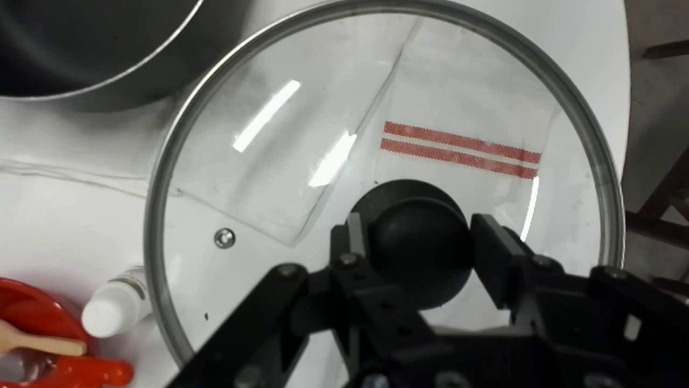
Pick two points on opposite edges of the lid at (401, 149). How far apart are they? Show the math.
Real span ≈ 24.1 cm
Edge pixels: (147, 207), (589, 108)
Span in the image = √((589 − 147)² + (207 − 108)²) = 453 px
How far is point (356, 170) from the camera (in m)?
0.344
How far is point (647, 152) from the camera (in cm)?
115.9
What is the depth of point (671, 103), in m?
1.145
